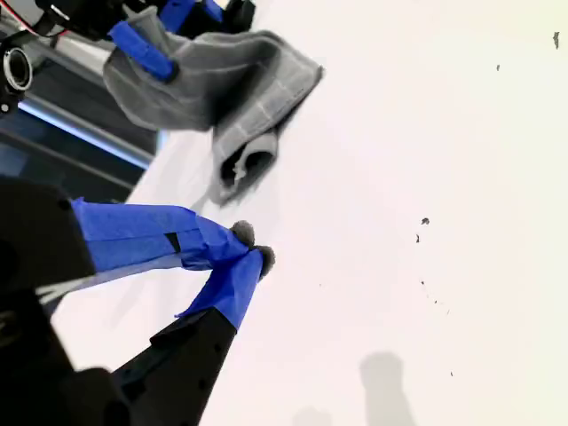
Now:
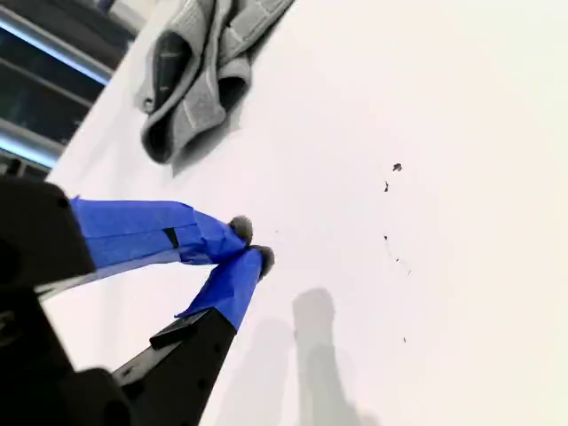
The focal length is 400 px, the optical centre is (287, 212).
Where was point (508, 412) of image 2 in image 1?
out of view
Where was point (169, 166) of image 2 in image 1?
hidden
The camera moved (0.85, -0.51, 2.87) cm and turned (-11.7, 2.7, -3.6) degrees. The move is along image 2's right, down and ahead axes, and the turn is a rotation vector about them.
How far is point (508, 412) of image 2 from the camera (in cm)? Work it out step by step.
Match in image 1: out of view, so can't triangulate
Depth ~ 10.4 cm
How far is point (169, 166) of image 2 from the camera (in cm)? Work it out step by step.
Match in image 1: hidden, so can't triangulate
Depth ~ 32.6 cm
